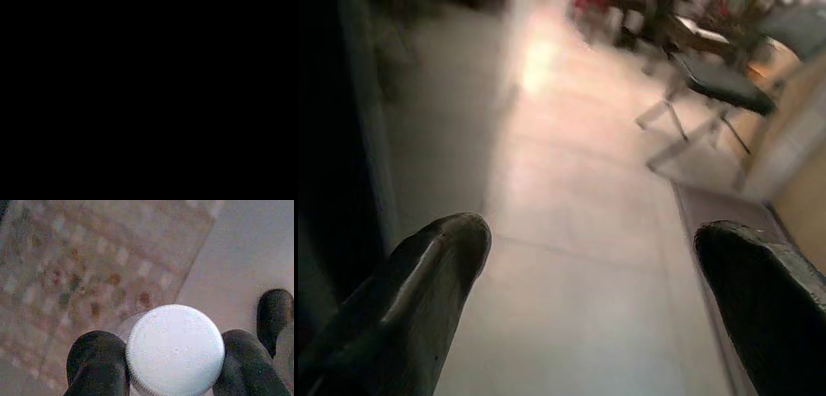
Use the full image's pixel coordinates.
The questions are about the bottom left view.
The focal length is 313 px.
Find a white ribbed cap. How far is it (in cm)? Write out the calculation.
Position in the image: (174, 351)
Edge pixels: (126, 353), (223, 353)
Apparent size = 223 - 126 = 97 px
Actual size: about 2.7 cm
Distance from the camera = focal length * actual size / apparent size = 313 * 2.7 / 97 = 8.7 cm
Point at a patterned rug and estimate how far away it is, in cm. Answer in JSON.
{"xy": [101, 258], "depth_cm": 65.7}
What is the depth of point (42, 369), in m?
0.738
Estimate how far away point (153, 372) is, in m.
0.085
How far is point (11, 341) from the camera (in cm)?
73.7
